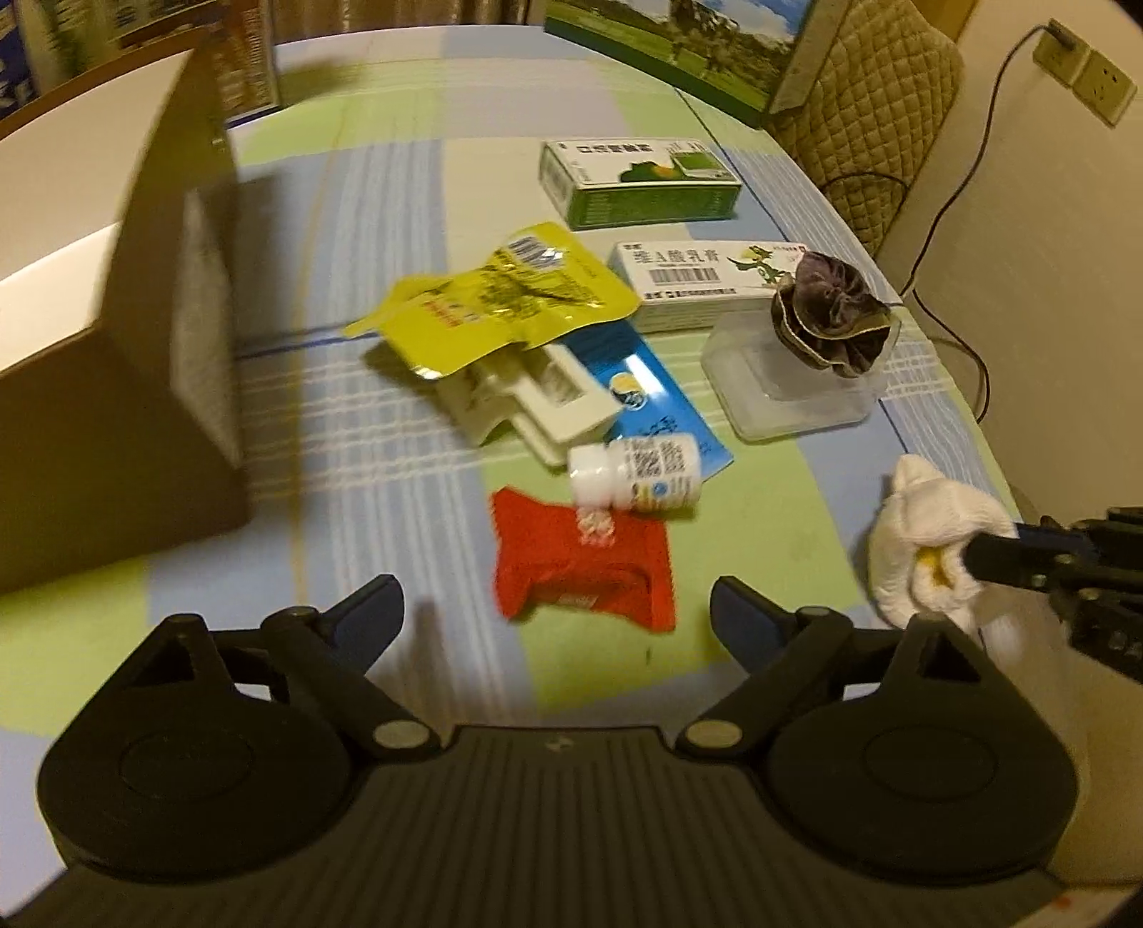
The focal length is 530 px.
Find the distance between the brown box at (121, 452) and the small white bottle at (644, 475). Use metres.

Approximately 0.17 metres.

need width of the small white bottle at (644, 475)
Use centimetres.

Approximately 3 centimetres.

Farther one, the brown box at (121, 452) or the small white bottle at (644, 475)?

The small white bottle.

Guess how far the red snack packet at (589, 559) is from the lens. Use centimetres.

Approximately 17 centimetres.

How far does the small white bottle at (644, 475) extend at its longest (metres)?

Approximately 0.05 metres.

